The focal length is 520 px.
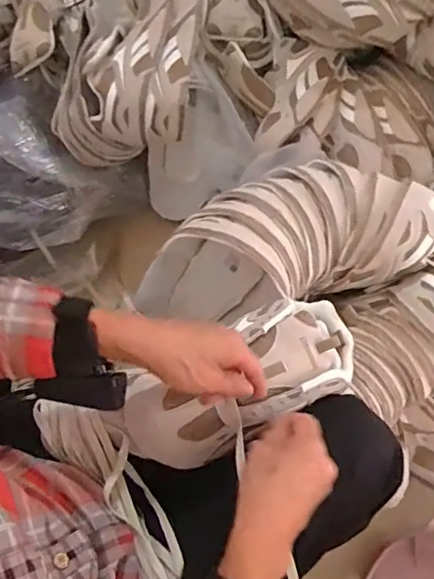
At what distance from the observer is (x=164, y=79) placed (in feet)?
2.535

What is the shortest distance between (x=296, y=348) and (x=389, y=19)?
58.8cm

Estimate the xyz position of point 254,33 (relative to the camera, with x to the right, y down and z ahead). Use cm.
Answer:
(6.4, -43.8, 91.1)

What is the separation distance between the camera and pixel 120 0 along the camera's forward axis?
2.762 ft

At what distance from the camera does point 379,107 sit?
0.889 metres

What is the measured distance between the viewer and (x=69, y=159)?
35.83 inches

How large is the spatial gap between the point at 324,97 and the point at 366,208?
324 mm

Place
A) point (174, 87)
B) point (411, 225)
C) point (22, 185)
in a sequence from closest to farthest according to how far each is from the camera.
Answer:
1. point (411, 225)
2. point (174, 87)
3. point (22, 185)

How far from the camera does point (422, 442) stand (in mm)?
748

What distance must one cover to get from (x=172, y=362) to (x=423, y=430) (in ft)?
1.664

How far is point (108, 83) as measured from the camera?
2.663 ft

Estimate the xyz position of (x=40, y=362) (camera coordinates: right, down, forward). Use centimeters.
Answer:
(-13.6, 5.6, 40.1)

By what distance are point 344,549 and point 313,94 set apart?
73.8 cm

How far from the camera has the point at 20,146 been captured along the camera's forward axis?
0.893 m

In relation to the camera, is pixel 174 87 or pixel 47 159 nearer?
pixel 174 87

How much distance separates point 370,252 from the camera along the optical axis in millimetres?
627

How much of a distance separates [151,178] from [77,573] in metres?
0.755

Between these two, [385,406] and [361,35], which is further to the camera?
[361,35]

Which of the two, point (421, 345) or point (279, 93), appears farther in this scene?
point (279, 93)

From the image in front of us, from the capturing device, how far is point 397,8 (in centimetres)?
79.5

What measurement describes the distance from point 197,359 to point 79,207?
0.567 meters

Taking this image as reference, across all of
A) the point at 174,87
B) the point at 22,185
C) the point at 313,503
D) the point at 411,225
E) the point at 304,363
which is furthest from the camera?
the point at 22,185

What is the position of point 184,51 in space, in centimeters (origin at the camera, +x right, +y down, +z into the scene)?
(-4.7, -35.2, 78.6)
